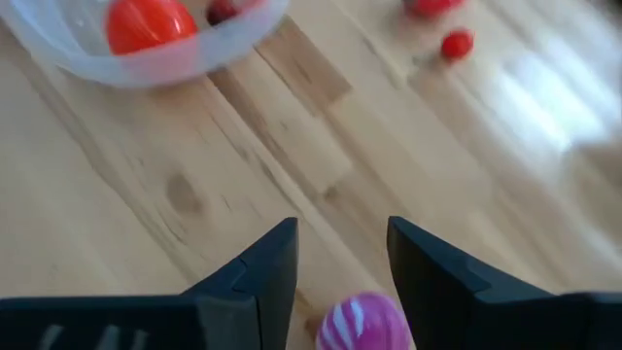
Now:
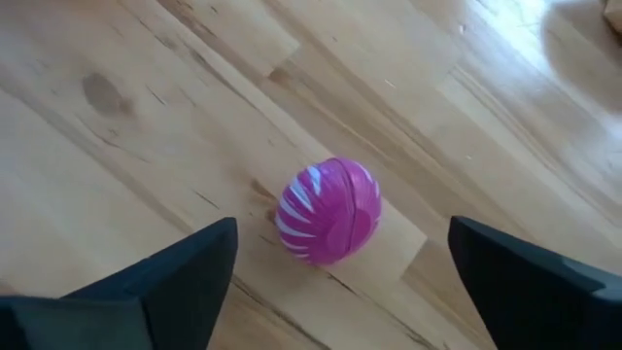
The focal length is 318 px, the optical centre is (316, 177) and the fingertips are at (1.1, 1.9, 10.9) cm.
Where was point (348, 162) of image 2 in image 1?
[384, 301]
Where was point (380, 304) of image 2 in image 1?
out of view
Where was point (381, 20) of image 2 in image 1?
[426, 150]
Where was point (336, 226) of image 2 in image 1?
out of view
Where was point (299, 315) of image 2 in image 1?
out of view
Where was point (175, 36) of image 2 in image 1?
[249, 148]
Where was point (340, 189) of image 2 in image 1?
[378, 330]
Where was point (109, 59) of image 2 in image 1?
[192, 163]
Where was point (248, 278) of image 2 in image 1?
out of view
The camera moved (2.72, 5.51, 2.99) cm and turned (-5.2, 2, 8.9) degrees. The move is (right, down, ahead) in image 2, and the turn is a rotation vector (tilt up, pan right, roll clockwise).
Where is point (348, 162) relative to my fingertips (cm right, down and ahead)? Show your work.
In image 1: (384, 301)
Lens distortion: small
Without the rotation = (384, 301) rotated by (5.2, -2, -8.9) degrees = (386, 258)
Parallax in y = 258 − 162 = 96 px
Pixels from centre = 258 − 177 = 81 px
Depth = (focal length × move down − pixels from centre × move ahead) / parallax = (318 × 5.51 − 81 × 2.99) / 96 = (1752.18 − 242.19) / 96 = 1509.99 / 96 = 15.7 cm
Right of the camera = (x − centre x) × depth / focal length = (348 − 316) × 15.7 / 318 = 1.6 cm
Down from the camera = (y − centre y) × depth / focal length = (162 − 177) × 15.7 / 318 = -0.7 cm
From the fingertips = (right, down, depth) − fingertips = (1.6, -0.7, 15.7) − (1.1, 1.9, 10.9) = (0.5, -2.6, 4.8) cm
Between the fingers? no
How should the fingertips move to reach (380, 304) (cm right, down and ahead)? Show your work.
In image 1: out of view, so can't triangulate
Depth ≈ 18.4 cm
Right of the camera = (x − centre x) × depth / focal length = (380 − 316) × 18.4 / 318 = 3.7 cm
Down from the camera = (y − centre y) × depth / focal length = (304 − 177) × 18.4 / 318 = 7.3 cm
From the fingertips = (right, down, depth) − fingertips = (3.7, 7.3, 18.4) − (1.1, 1.9, 10.9) = (2.6, 5.4, 7.5) cm
Between the fingers? no
